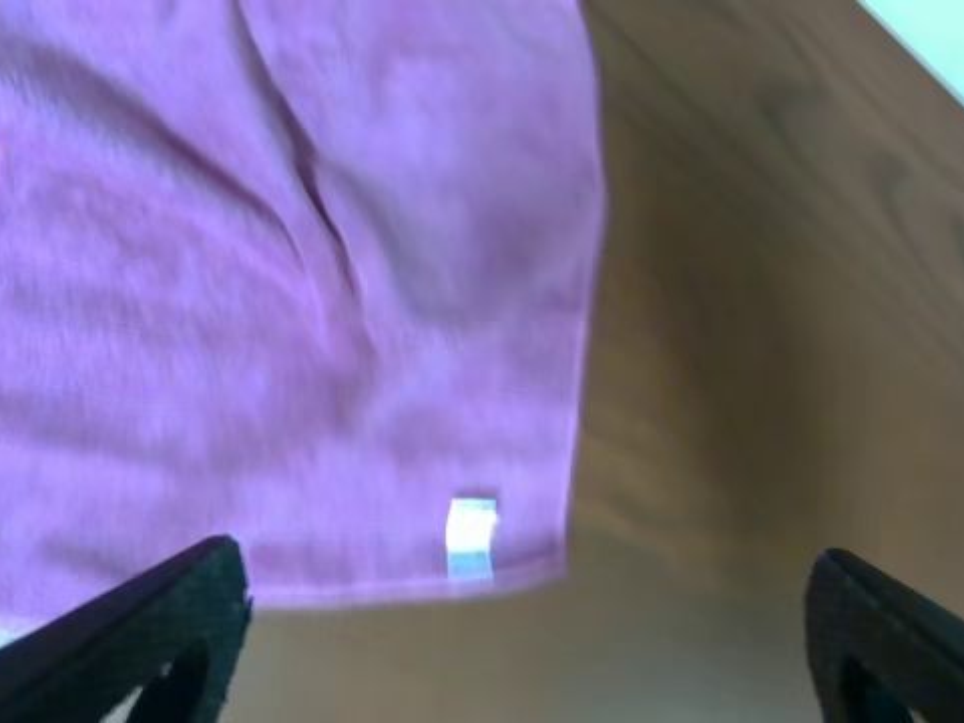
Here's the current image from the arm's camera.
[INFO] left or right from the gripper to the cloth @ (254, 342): left
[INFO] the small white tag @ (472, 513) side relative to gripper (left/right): left
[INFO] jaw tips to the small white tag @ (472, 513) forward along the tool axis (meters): 0.177
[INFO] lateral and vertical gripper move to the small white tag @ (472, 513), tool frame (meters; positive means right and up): (-0.024, -0.122)
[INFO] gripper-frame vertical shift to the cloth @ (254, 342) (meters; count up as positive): -0.035
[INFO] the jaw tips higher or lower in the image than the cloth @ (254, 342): lower
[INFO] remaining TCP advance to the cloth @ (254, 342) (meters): 0.175
